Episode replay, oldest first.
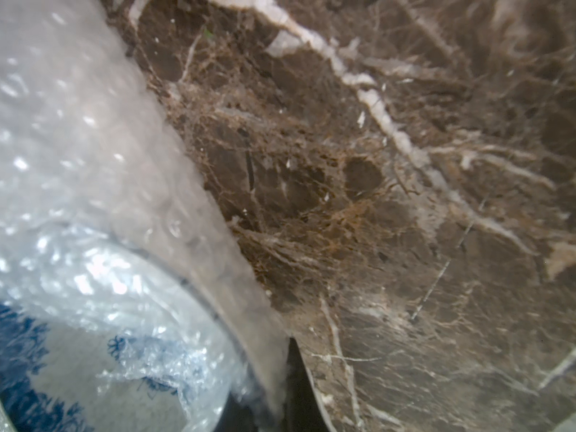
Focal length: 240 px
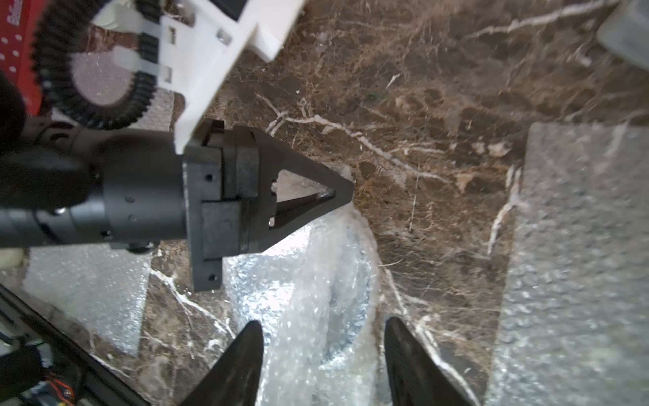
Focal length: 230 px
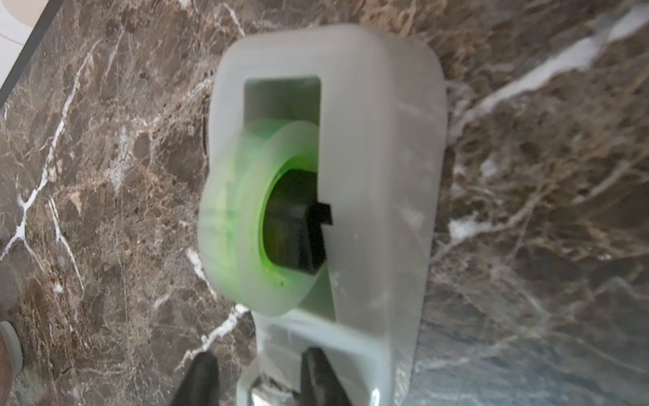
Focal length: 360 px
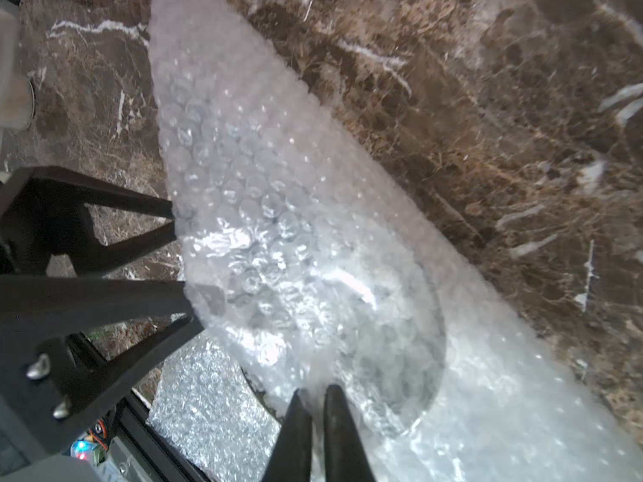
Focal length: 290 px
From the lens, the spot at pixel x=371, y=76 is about 0.18 m away.
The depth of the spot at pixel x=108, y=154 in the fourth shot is 0.29 m.
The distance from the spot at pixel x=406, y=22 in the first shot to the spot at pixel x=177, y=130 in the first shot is 0.10 m.
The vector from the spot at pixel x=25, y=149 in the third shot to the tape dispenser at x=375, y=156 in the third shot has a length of 0.30 m.
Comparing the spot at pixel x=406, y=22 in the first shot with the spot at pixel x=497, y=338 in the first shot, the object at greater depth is the spot at pixel x=497, y=338 in the first shot.
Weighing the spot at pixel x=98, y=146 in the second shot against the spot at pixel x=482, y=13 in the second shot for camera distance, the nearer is the spot at pixel x=98, y=146 in the second shot.
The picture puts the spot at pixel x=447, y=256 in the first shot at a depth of 0.11 m.
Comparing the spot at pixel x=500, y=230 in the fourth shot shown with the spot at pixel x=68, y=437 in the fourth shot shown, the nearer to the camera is the spot at pixel x=68, y=437 in the fourth shot shown.
